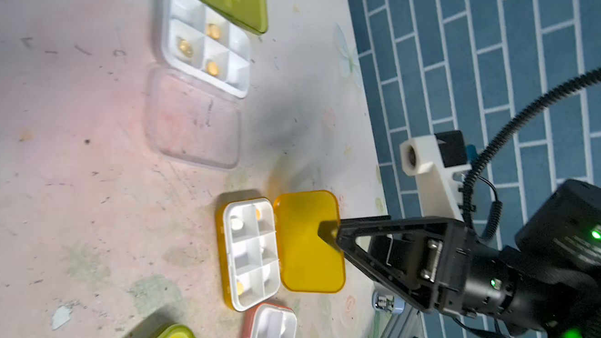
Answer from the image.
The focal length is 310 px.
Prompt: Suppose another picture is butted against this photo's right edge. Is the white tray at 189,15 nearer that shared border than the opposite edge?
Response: No

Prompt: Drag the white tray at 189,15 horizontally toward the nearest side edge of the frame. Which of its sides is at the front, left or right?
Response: Left

